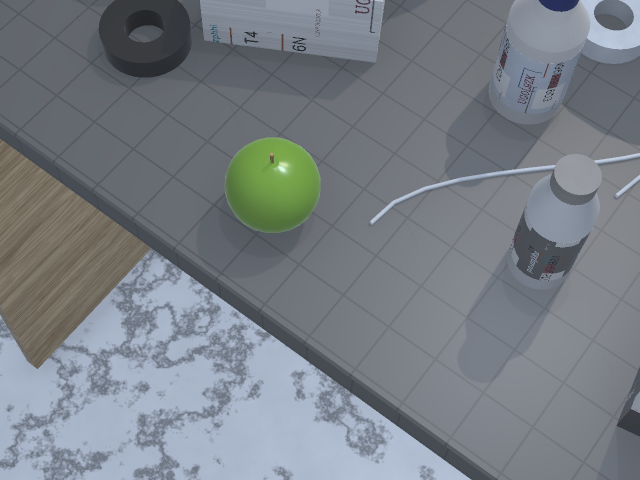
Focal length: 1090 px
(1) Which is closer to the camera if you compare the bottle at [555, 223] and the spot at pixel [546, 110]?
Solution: The bottle at [555, 223]
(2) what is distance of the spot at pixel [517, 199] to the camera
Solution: 81.5 cm
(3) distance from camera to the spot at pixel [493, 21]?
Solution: 89.2 cm
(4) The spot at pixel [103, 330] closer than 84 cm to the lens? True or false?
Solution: False
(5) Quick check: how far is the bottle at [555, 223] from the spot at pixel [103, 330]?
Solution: 101.8 cm
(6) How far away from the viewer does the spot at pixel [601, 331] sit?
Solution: 76.7 cm
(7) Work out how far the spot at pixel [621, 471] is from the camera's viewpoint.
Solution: 72.1 cm
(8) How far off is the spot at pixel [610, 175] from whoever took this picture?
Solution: 82.7 cm
